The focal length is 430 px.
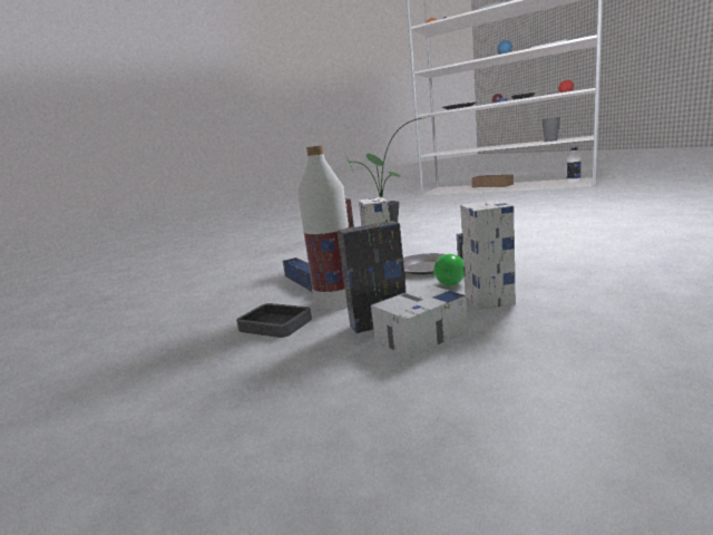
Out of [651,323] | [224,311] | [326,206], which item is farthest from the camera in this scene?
[224,311]

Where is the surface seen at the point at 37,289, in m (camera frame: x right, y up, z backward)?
(-0.973, -0.066, -1.301)

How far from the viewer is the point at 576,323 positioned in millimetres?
660

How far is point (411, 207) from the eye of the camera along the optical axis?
6.463 ft

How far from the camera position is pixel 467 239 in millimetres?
766

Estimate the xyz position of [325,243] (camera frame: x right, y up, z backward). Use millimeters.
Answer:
(-57, 45, -796)

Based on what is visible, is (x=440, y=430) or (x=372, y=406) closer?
(x=440, y=430)

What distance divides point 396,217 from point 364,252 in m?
0.742

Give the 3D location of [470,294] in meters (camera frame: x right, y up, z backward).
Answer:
(0.211, -0.051, -0.791)

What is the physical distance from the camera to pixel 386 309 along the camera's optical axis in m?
0.645

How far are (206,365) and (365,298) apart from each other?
0.275 meters

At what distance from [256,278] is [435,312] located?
2.060ft

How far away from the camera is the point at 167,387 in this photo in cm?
62.0

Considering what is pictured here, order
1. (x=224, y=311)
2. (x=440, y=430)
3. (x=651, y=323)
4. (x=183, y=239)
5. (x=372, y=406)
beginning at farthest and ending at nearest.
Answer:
(x=183, y=239) > (x=224, y=311) > (x=651, y=323) > (x=372, y=406) > (x=440, y=430)

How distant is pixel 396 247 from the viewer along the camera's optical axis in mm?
706

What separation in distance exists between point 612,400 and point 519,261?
1.834ft

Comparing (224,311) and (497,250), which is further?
(224,311)

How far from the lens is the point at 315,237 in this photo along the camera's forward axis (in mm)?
797

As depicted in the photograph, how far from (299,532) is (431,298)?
39.2cm

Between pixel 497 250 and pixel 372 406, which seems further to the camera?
pixel 497 250

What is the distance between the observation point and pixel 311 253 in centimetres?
81.5

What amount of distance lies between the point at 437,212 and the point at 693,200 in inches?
33.84

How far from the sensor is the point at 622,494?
13.98 inches
